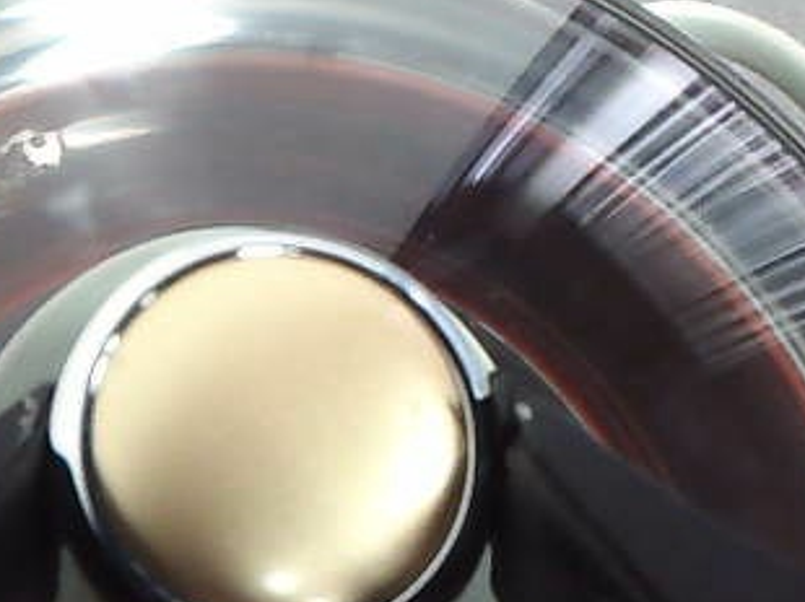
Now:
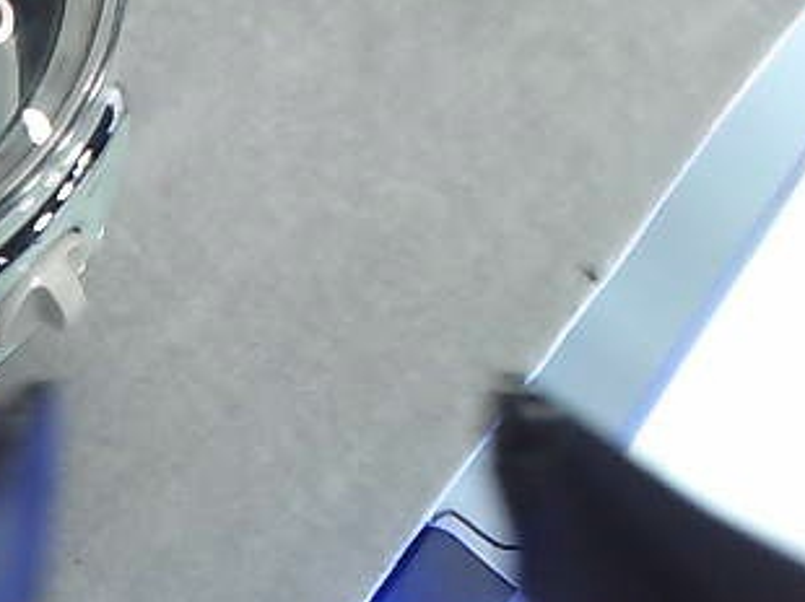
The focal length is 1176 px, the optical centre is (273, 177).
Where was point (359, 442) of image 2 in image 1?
out of view
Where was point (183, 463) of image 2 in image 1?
out of view
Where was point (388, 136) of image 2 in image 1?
out of view
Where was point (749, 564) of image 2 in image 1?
on the gripper
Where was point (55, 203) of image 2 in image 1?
out of view
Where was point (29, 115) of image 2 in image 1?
out of view
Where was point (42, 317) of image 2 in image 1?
out of view
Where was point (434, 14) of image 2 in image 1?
out of view
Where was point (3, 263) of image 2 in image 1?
out of view
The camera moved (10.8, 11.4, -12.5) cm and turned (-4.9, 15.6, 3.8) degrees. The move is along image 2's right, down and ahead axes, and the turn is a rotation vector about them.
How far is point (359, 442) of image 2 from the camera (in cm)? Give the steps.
Match in image 1: out of view, so can't triangulate
Estimated depth ≈ 43.8 cm
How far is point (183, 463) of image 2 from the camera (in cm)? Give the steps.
Match in image 1: out of view, so can't triangulate
Estimated depth ≈ 41.8 cm
